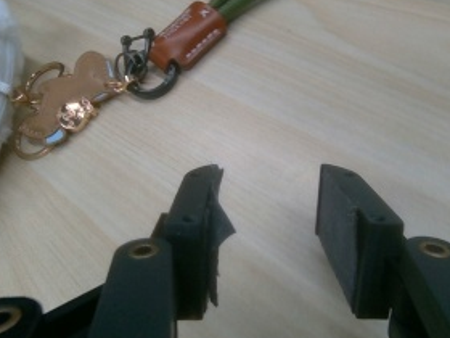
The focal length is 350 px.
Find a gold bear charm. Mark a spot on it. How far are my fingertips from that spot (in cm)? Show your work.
Where the fingertips would meet: pixel (264, 189), depth ≈ 11.2 cm
Gold bear charm: pixel (66, 98), depth ≈ 18.0 cm
Forward = object depth - fingertip depth = 18.0 - 11.2 = 6.8 cm
Right of the fingertips ≈ -9.7 cm
Down from the fingertips ≈ -4.3 cm
Total distance = sqrt(forward^2 + right^2 + down^2) = sqrt(6.8^2 + (-9.7)^2 + (-4.3)^2) = 12.6 cm
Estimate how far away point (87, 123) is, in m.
0.18
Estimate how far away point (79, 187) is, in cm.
16.1
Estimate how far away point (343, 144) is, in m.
0.14
